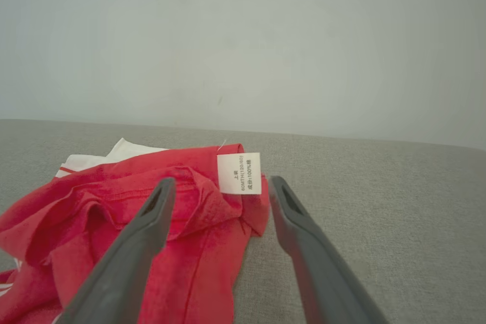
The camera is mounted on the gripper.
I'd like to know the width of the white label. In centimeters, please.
3.1 centimeters

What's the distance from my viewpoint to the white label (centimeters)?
15.9 centimeters

